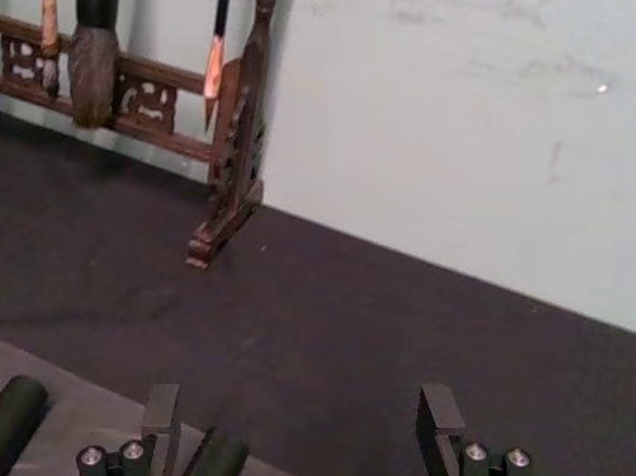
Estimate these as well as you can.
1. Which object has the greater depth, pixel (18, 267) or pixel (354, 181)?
pixel (354, 181)
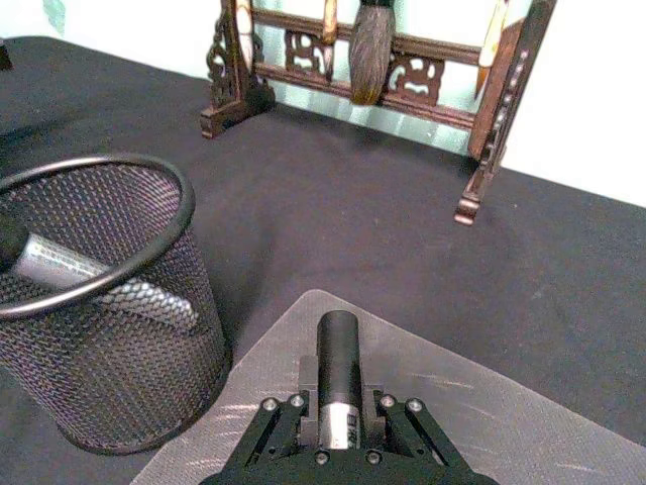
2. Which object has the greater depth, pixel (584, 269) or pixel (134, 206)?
pixel (584, 269)
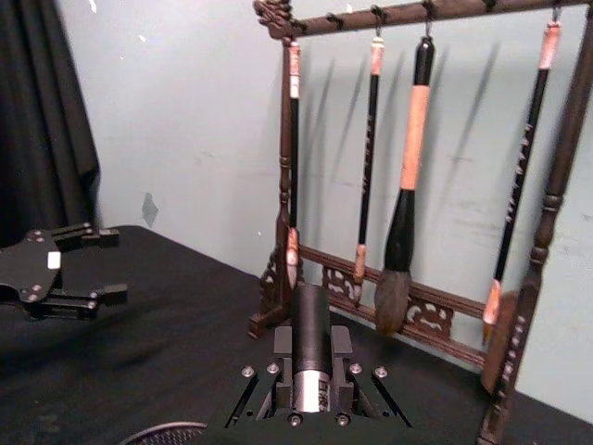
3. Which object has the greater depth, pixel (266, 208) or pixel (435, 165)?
pixel (266, 208)
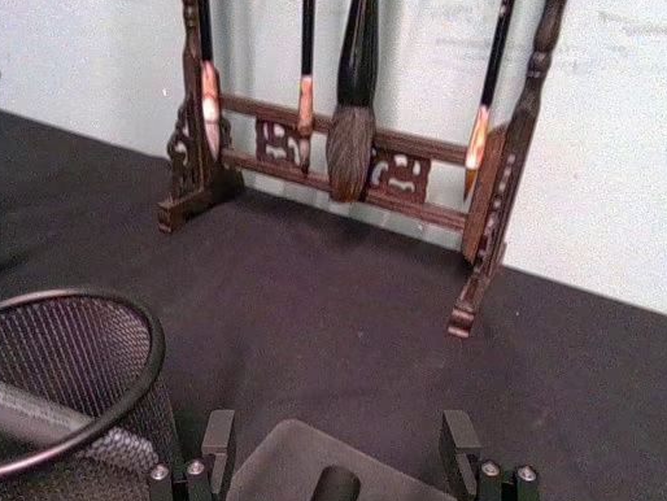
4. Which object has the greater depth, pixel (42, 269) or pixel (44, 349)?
pixel (42, 269)
